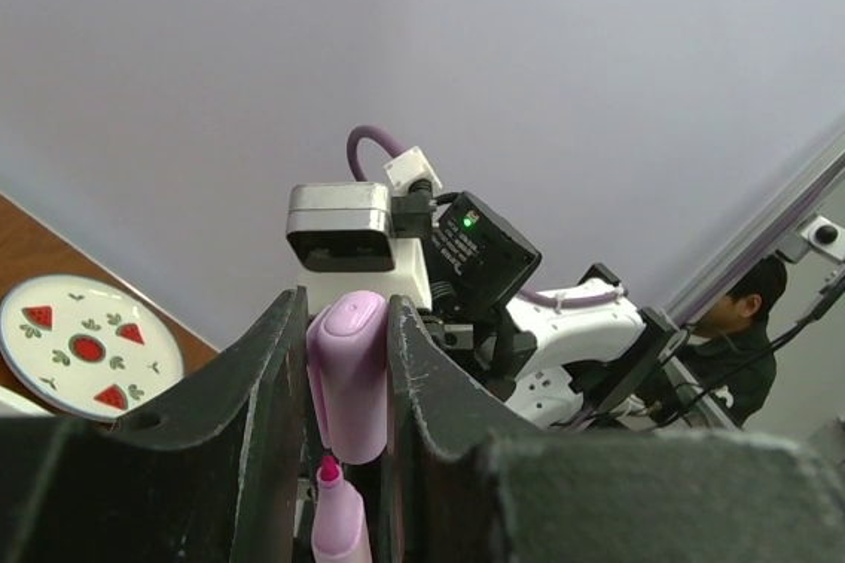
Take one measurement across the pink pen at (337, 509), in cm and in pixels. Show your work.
Real size ~ 1.8 cm
Opposite edges: (316, 509), (363, 509)
Size in pixels = 363 - 316 = 47 px
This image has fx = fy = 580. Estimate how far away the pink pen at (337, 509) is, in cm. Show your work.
Depth = focal length * real size / size in pixels = 580 * 1.8 / 47 = 22.2 cm
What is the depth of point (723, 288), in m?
0.76
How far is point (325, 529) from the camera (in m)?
0.21
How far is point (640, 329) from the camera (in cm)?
52.5
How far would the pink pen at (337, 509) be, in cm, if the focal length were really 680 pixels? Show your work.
Depth = focal length * real size / size in pixels = 680 * 1.8 / 47 = 26.0 cm
